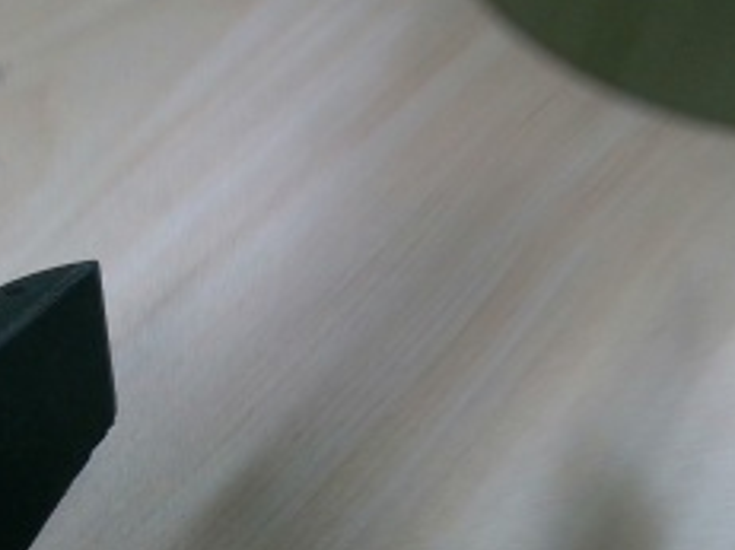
**Question:** Of the two, point (440, 71) and point (707, 360), which one is farther back?
**Answer:** point (440, 71)

**Question:** Let me know whether point (281, 252) is farther from the camera than 30 centimetres. (yes/no)
**Answer:** no

**Question:** Tell me the distance from the viewpoint to point (281, 122). Use cm.
**Answer:** ~15.3 centimetres

**Question:** What is the distance between the camera and point (609, 440)? Use cm.
**Answer:** ~12.3 centimetres

**Question:** is point (383, 364) closer than 27 centimetres to the camera
(yes/no)
**Answer:** yes

**Question:** What's the depth to point (20, 236)? Use cm.
**Answer:** ~14.0 centimetres

